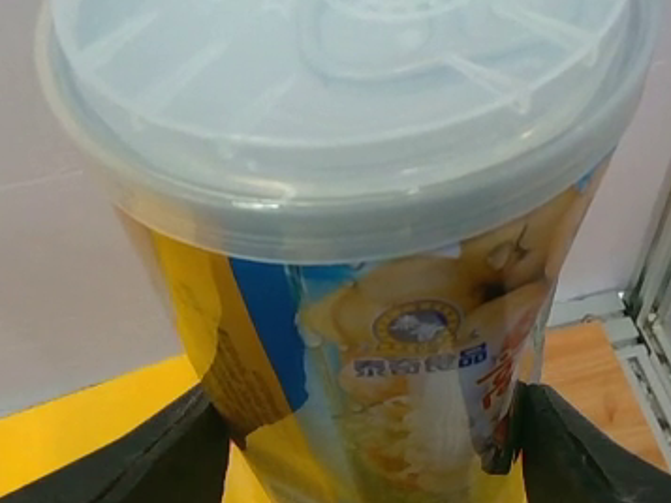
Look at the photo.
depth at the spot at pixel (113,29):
2.8 inches.
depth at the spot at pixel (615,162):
20.4 inches.
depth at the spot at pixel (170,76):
2.6 inches.
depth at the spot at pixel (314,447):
3.9 inches.
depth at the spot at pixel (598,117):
2.5 inches.
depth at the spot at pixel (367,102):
2.4 inches.
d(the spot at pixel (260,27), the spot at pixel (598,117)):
1.2 inches.
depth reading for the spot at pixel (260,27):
2.7 inches.
